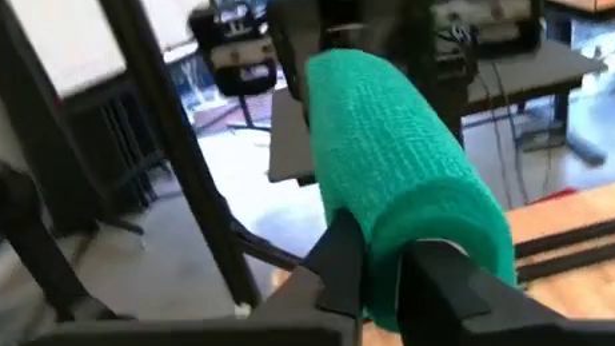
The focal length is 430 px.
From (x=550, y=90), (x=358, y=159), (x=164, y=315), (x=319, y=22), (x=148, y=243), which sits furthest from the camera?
(x=148, y=243)

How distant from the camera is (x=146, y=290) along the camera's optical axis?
2128mm

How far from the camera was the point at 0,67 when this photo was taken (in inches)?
91.02

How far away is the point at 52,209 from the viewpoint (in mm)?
2687

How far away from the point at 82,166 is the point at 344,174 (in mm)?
2677

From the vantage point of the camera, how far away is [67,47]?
2349mm

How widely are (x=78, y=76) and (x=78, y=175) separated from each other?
54.7 centimetres

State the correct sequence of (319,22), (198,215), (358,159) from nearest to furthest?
(358,159), (319,22), (198,215)

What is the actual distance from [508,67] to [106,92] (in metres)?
2.272

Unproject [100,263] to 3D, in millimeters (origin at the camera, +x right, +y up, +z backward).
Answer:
(-1117, -489, -2426)

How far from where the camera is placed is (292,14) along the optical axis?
197 millimetres

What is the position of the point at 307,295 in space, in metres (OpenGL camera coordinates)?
(0.000, -0.018, -0.065)

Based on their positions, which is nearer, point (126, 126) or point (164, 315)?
point (164, 315)

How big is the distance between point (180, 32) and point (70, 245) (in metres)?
1.498

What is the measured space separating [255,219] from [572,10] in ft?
6.479

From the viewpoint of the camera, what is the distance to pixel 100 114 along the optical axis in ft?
8.392

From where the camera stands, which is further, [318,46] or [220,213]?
[220,213]

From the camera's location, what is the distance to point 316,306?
62 millimetres

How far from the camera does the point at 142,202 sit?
2.816 m

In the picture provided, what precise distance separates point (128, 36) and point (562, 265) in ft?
2.443

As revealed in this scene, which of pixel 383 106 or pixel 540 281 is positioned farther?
pixel 540 281

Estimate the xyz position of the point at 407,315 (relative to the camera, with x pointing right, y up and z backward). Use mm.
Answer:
(20, -28, -83)

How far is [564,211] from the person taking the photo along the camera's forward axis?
81.3 centimetres
